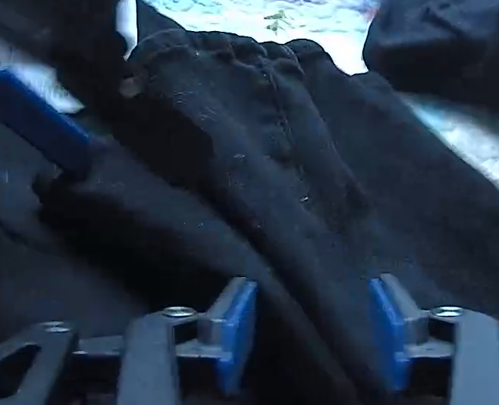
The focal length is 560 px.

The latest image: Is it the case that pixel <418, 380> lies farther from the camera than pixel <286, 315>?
no
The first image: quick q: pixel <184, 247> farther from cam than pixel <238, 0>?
no
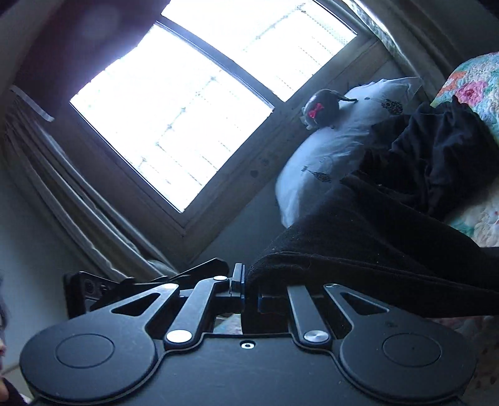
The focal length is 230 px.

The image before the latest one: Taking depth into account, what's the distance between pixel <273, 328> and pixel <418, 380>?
0.069 m
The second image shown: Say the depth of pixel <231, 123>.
1.033 m from the camera.
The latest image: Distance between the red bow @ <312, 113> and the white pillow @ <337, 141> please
Somewhere around 0.188 m.
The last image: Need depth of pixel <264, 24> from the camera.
It's roughly 0.910 m from the lens.
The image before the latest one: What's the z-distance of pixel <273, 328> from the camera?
0.155 m, roughly.
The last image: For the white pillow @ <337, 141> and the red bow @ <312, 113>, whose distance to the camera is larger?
The red bow is the more distant one.
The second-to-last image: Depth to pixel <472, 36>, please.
About 0.381 m from the camera.
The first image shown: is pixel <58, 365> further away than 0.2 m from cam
no
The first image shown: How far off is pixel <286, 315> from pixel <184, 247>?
Straight line: 0.037 m.
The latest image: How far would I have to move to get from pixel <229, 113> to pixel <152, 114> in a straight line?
They're about 0.406 m apart.
